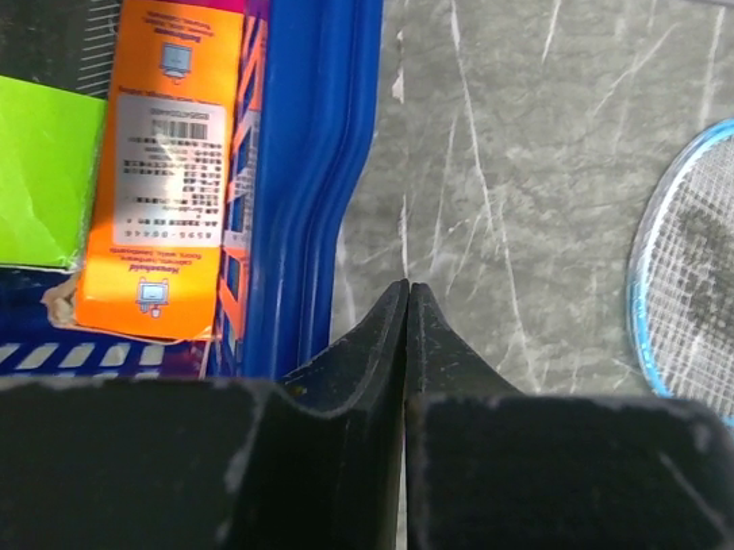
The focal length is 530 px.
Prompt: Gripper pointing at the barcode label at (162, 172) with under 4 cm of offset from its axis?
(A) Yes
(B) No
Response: (B)

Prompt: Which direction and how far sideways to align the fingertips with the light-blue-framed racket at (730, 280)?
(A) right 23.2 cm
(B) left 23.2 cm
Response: (A)

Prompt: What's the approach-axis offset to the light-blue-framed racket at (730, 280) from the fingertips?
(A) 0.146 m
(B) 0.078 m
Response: (A)

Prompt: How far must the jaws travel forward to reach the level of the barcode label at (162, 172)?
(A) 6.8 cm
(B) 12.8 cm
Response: (A)

